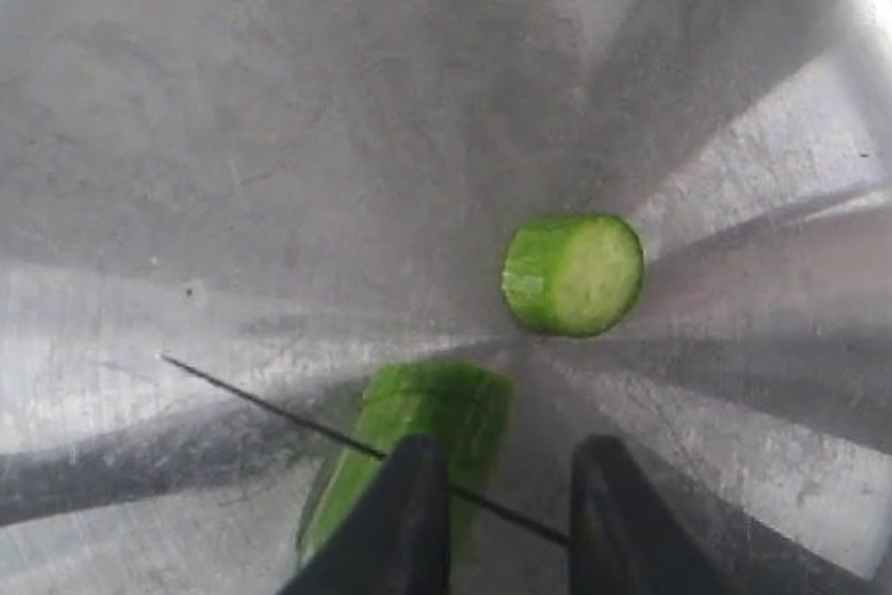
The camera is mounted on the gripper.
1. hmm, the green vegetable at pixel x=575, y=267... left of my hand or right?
right
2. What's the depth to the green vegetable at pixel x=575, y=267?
approx. 17.6 cm
